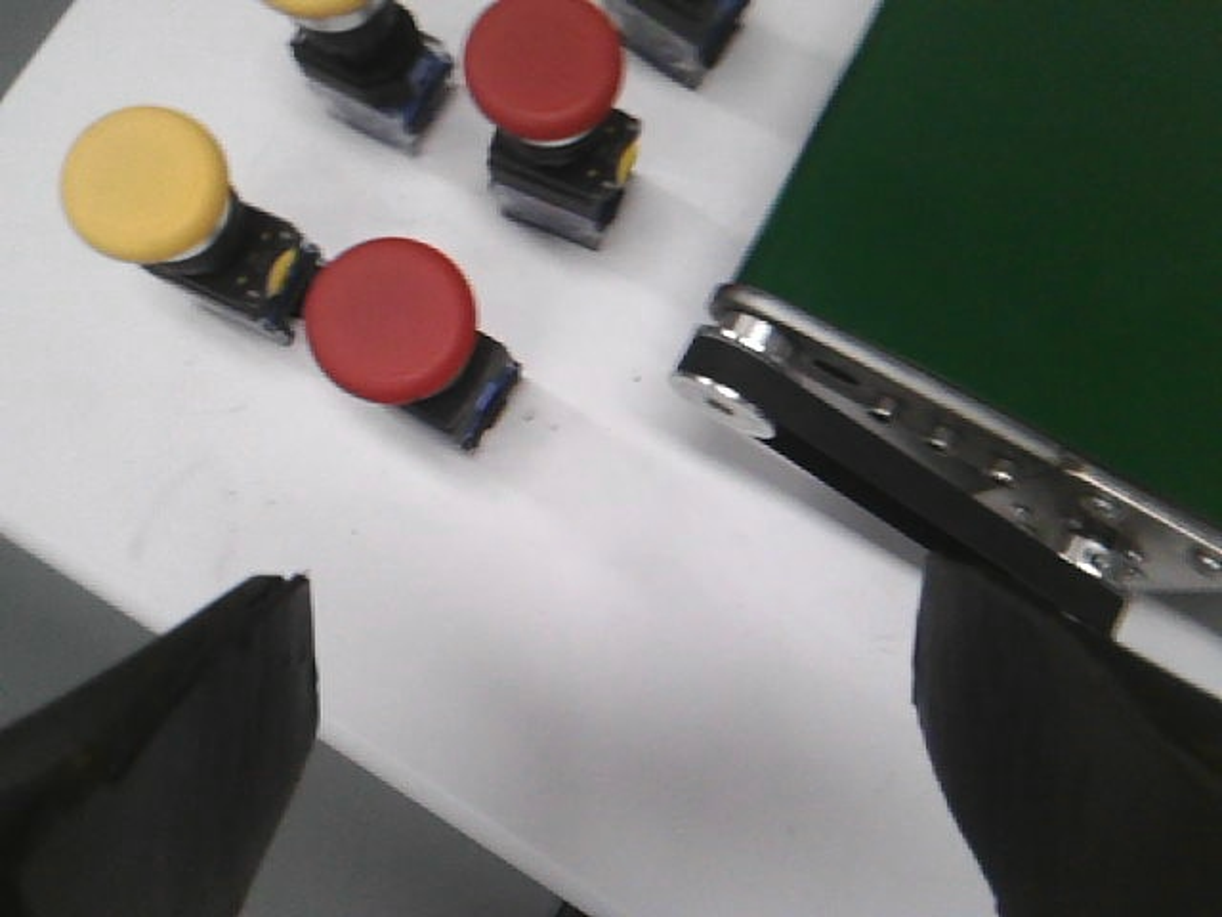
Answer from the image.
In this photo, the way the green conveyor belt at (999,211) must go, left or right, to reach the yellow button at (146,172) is left.
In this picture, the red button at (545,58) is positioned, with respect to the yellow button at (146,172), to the right.
